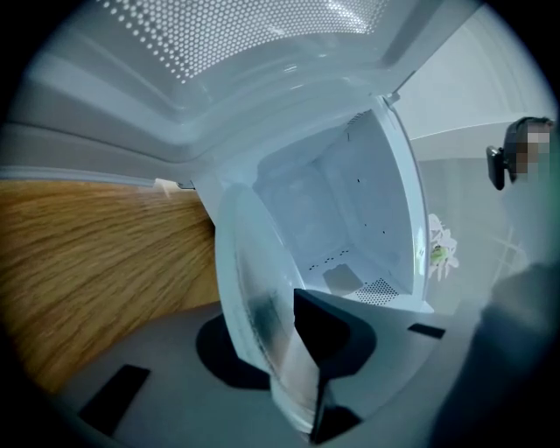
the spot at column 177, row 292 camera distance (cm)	7.1
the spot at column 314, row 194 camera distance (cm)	34.7
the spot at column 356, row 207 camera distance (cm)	28.0
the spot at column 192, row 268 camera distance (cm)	9.4
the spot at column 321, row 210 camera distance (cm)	35.6
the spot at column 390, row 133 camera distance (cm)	9.8
